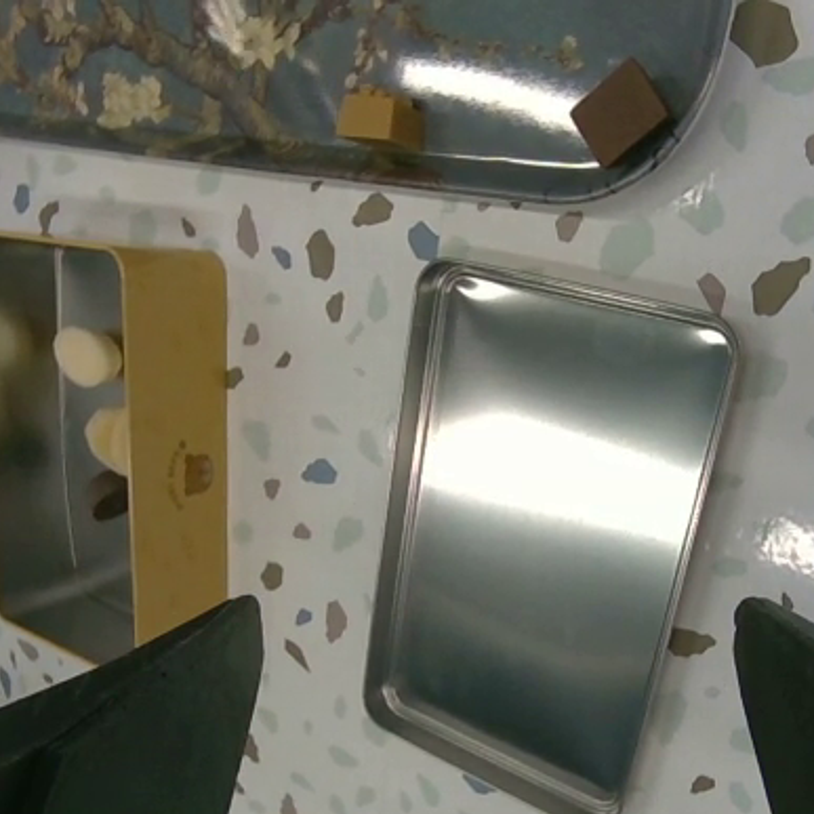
Query: Side of the blossom-printed tray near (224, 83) with respect to the end effector: left or right?
Result: left
Query: How far left or right of the fingertips is the brown square near (621, 110)?
Result: right 3.5 cm
Query: Forward gap along the gripper's axis between gripper tips and the blossom-printed tray?
Result: 25.8 cm
